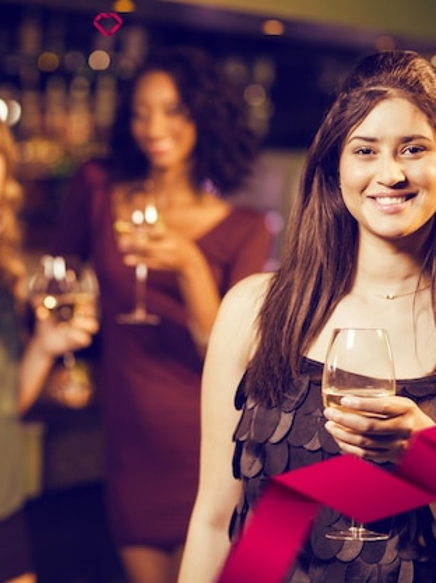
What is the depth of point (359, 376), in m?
1.473
